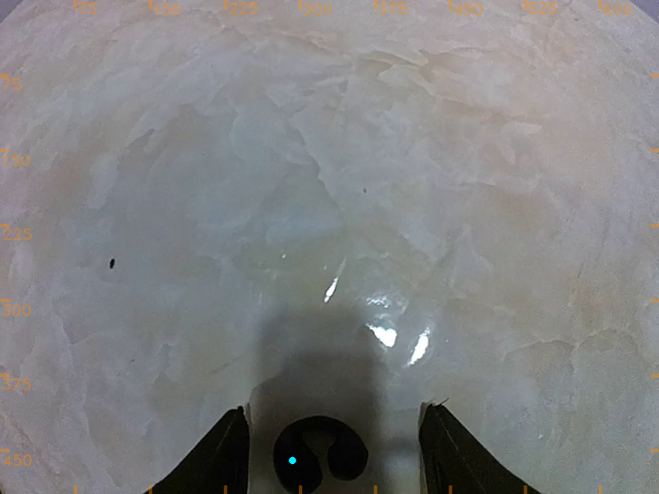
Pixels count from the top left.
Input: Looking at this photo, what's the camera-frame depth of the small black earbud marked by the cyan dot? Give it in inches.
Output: 3.7 inches
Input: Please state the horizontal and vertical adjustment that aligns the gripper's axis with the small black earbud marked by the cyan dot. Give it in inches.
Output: left 0.5 inches, down 0.5 inches
